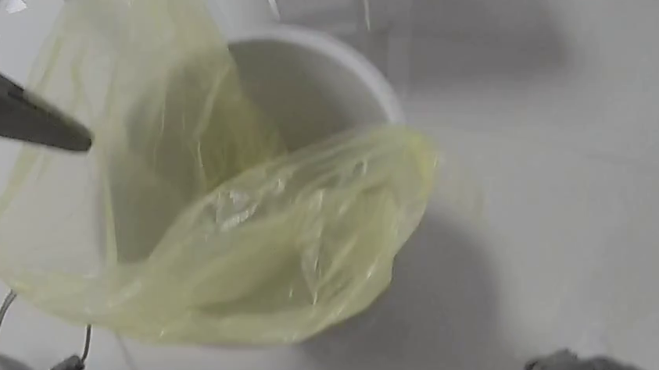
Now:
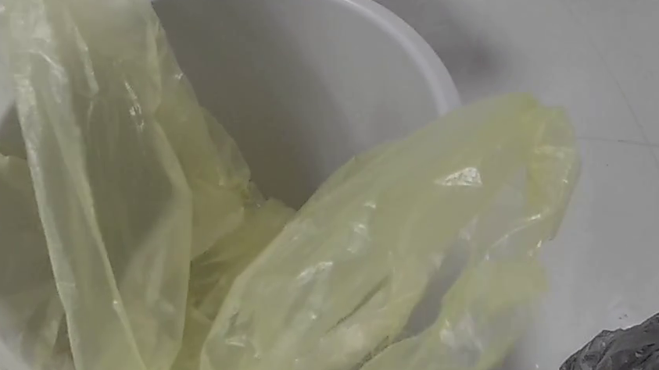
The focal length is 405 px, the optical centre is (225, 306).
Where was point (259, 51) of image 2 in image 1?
[306, 92]
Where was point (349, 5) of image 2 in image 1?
[367, 88]
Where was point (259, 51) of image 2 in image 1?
[306, 91]
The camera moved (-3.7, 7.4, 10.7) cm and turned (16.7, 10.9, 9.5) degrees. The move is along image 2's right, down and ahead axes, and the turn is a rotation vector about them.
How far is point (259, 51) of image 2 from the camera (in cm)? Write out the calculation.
Same point in image 1: (306, 91)
Lens distortion: too large to triangulate
Depth ≈ 21.7 cm
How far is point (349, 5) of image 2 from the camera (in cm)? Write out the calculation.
Same point in image 1: (367, 88)
Lens distortion: too large to triangulate
Depth ≈ 16.7 cm
